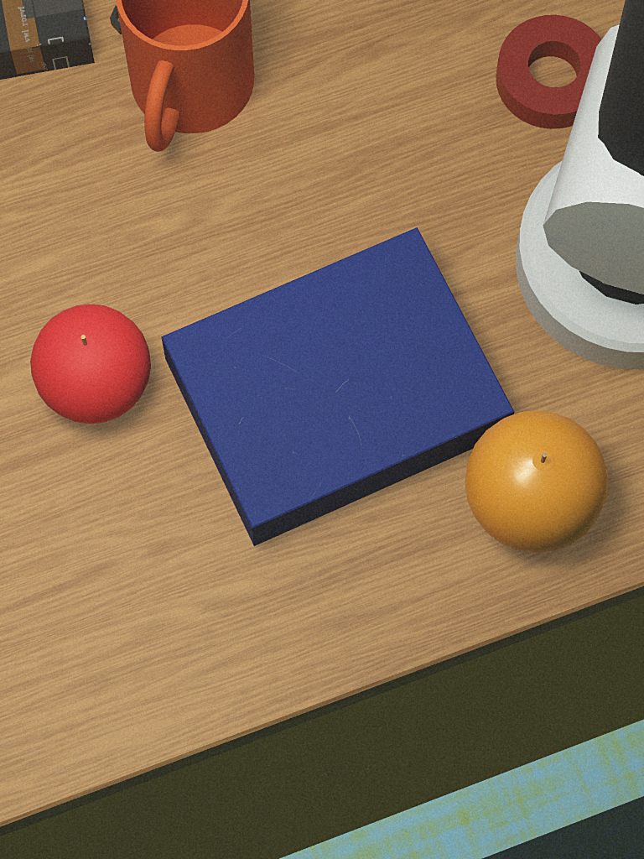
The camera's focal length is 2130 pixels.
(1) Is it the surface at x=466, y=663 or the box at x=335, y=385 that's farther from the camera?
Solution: surface at x=466, y=663
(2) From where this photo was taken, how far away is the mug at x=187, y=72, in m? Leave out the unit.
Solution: 1.23
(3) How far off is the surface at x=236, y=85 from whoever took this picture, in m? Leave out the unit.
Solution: 1.28
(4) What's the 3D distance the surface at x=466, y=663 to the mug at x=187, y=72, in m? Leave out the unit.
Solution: 0.79
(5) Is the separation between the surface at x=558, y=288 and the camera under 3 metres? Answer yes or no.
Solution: Yes.
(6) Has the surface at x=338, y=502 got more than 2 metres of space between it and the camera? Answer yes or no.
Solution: No.
